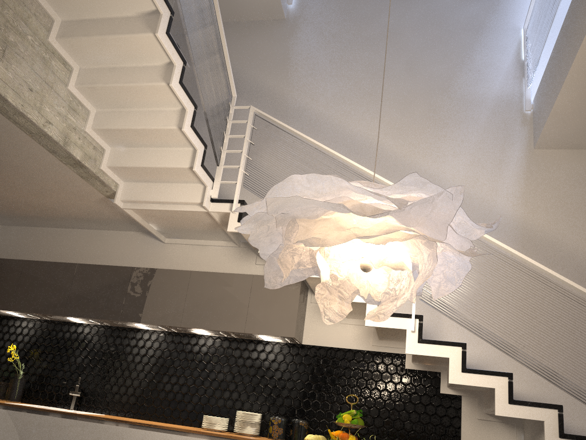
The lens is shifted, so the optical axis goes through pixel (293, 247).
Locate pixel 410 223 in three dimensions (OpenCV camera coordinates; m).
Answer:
(0.40, -0.09, 1.75)

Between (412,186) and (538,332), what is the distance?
2225mm

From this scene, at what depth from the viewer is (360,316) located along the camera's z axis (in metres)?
4.43

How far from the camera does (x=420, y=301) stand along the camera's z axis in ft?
14.8

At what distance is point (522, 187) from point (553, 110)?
0.76 m

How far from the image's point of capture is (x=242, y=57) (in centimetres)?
588

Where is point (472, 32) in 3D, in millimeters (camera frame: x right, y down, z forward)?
(1898, -2272, 5362)

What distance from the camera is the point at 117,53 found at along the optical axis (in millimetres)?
3585

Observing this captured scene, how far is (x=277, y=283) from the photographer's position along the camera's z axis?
2.40m

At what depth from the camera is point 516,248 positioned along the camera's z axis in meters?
4.51

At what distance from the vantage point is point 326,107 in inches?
213

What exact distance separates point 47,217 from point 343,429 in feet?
12.0

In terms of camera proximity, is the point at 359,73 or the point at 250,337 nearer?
the point at 250,337

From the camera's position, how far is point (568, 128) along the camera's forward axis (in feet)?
14.5

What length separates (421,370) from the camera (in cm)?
430

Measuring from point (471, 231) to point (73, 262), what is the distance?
15.0ft

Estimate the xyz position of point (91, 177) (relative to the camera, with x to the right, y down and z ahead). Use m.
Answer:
(-1.66, -0.57, 4.16)

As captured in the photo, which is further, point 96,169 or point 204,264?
point 204,264

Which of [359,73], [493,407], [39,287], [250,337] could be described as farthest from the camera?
[359,73]

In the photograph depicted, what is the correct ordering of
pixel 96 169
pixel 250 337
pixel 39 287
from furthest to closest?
pixel 39 287 → pixel 250 337 → pixel 96 169

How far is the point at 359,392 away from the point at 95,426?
7.17ft

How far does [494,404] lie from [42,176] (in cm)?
401
